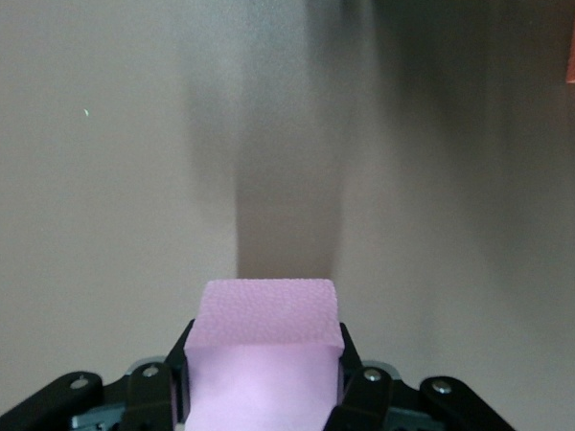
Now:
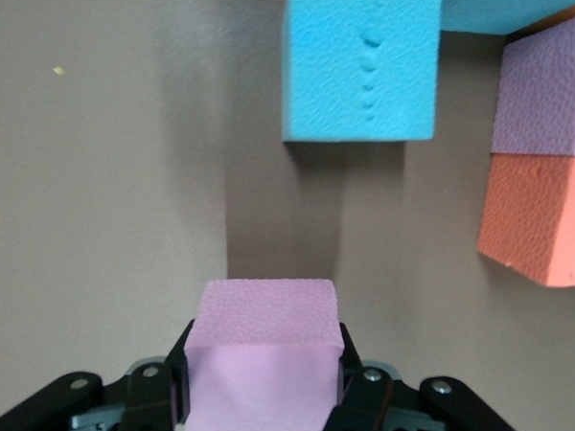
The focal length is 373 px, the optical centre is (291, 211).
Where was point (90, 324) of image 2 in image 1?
[189, 166]
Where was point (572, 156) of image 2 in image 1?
out of view
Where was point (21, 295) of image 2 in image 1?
[128, 137]
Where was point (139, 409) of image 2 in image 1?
on the gripper
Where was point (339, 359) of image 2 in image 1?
on the gripper
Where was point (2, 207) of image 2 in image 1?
[114, 50]
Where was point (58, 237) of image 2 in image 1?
[163, 78]
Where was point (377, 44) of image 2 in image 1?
out of view
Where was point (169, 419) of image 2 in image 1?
on the gripper
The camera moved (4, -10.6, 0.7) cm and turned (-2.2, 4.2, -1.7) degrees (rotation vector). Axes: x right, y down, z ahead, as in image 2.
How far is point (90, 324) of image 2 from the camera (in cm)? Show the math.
Match in image 1: (189, 166)
Lens distortion: small
Corrected for the turn = (189, 166) rotated by (2.2, -4.2, 1.7) degrees = (160, 147)
Disparity in y = 147 - 324 = -177 px
Pixels from centre = 147 - 211 = -64 px
Depth = (focal length * move down - pixels from centre * move ahead) / disparity = (373 * (-10.6) - (-64) * 0.7) / (-177) = (-3953.8 - (-44.8)) / (-177) = -3909 / (-177) = 22.1 cm
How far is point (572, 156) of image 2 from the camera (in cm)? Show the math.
Match in image 1: out of view, so can't triangulate
Estimated depth ~ 15.8 cm
